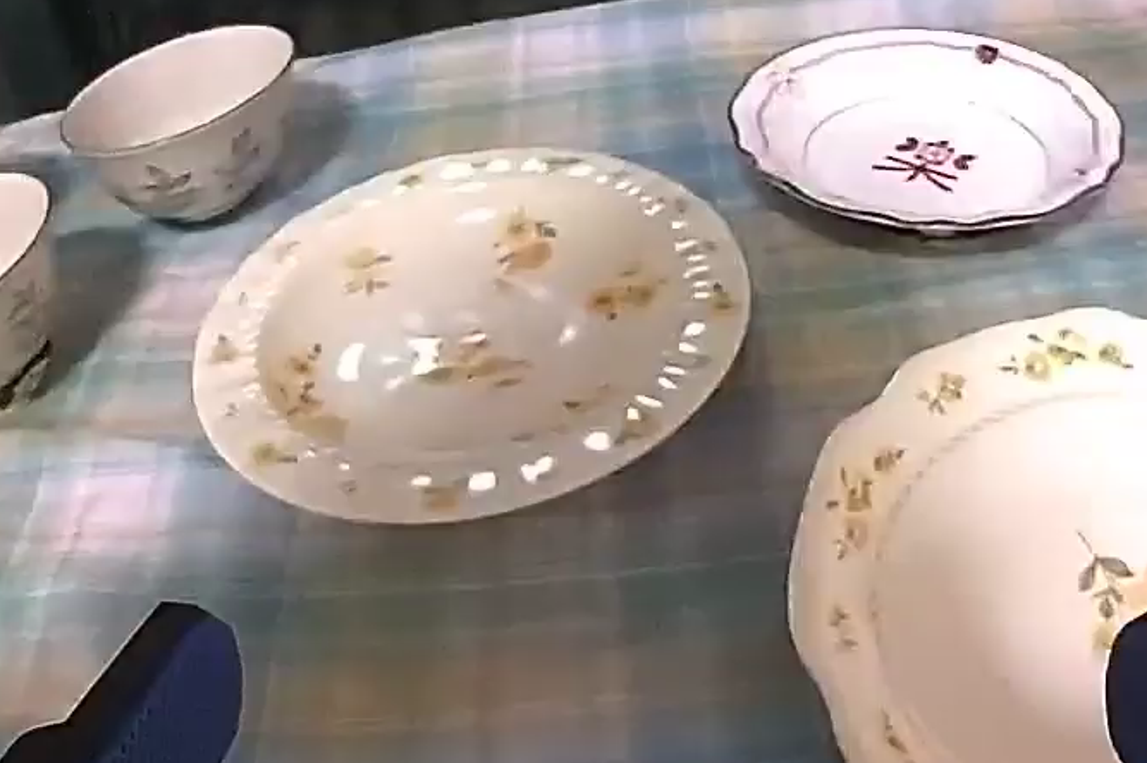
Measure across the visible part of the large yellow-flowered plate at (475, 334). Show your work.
Physical span: about 20.3 cm
Edge pixels: (200, 418), (741, 253)
Apparent span = sqrt((741 - 200)^2 + (418 - 253)^2) = 566 px
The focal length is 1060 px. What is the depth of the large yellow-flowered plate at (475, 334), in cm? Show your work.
Distance = focal length * physical span / apparent span = 1060 * 20.3 / 566 = 38.0 cm
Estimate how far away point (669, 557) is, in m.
0.325
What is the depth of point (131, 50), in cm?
80.0
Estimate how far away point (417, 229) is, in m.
0.436
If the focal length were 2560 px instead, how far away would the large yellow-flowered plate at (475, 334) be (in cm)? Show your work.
Distance = focal length * physical span / apparent span = 2560 * 20.3 / 566 = 91.8 cm
